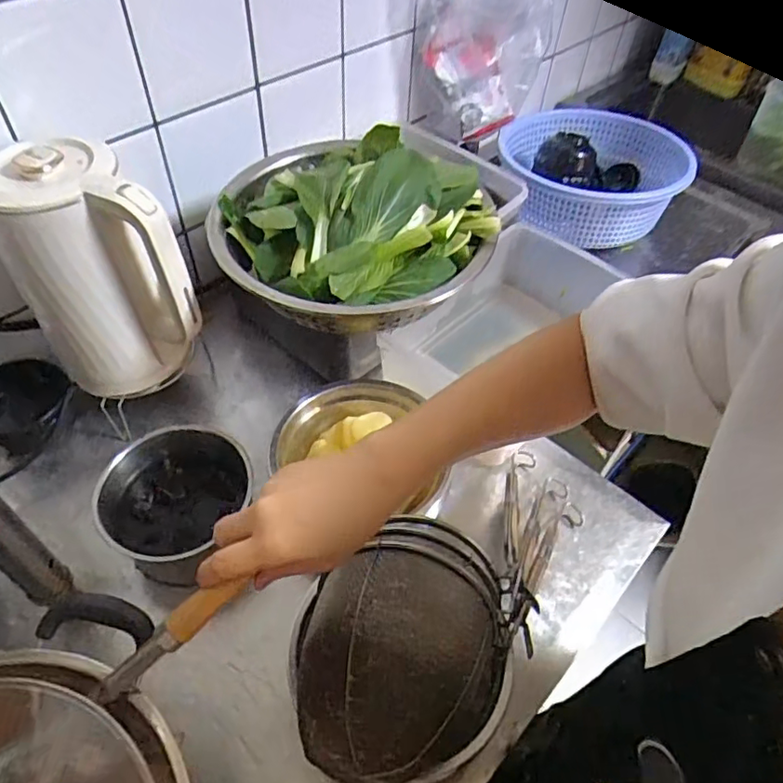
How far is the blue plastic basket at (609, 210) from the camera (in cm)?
97.6
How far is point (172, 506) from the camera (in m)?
0.593
